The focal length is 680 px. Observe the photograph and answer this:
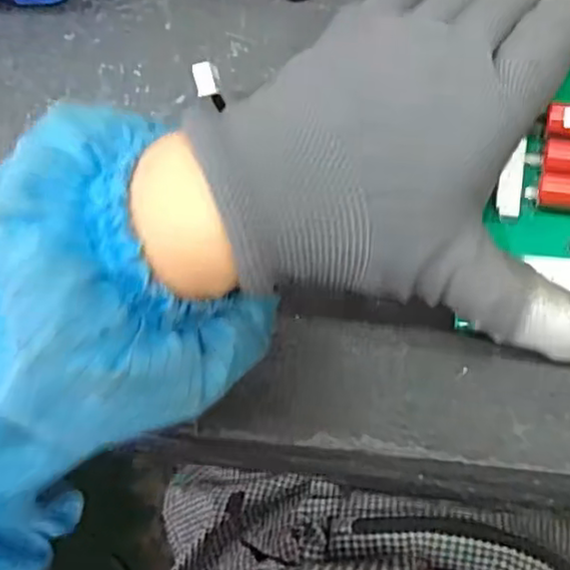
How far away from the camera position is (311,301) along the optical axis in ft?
1.12

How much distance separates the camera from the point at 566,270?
0.700 feet

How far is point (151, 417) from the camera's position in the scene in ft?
0.67

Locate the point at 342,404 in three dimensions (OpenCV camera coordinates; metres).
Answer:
(0.031, 0.058, 0.341)

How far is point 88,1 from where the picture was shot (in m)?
0.38

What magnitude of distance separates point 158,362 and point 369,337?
158mm

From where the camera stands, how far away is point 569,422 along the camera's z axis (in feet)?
1.02

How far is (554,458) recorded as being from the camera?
314 millimetres

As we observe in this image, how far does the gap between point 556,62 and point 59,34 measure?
0.28 m

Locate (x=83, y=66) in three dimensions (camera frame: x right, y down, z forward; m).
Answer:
(-0.105, -0.119, 0.376)

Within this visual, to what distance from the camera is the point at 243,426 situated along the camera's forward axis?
0.35m

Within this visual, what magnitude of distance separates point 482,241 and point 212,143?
0.291 feet

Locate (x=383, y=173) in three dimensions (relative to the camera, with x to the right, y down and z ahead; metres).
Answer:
(0.031, -0.034, 0.199)

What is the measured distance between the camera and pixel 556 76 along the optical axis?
0.679ft

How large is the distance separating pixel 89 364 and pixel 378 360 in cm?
17.7

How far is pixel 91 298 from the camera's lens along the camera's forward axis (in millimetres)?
191
